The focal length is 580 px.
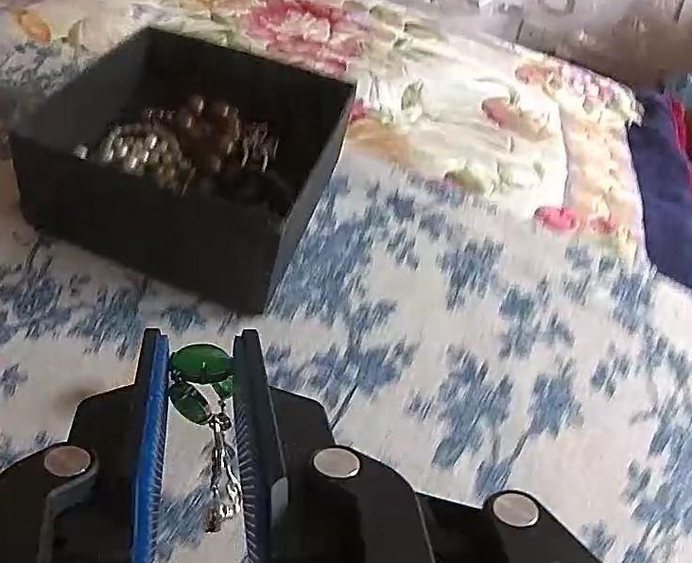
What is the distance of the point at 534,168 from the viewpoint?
3.071 ft

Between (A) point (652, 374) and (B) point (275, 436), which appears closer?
(B) point (275, 436)

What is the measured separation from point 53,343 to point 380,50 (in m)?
1.044

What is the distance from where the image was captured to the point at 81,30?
2.860 feet

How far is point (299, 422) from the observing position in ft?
0.317

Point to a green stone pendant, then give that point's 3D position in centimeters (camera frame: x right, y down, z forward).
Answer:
(201,373), at (-3.0, 2.0, 12.1)

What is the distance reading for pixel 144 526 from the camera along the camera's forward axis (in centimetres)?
7.2

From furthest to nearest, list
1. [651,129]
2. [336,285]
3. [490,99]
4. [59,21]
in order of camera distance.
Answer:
[651,129] → [490,99] → [59,21] → [336,285]

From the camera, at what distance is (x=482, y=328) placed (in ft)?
0.915

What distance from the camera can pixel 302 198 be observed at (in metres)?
0.228

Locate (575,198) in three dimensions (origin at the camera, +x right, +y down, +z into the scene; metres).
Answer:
(0.387, -0.123, 0.912)

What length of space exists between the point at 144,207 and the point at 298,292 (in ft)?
0.269

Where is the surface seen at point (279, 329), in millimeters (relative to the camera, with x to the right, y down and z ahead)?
(-28, 21, 250)

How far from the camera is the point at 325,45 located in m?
1.079

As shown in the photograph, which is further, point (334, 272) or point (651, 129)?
point (651, 129)

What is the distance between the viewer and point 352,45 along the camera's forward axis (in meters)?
1.100

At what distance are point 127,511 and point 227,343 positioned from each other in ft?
0.546

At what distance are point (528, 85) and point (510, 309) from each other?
1.018m
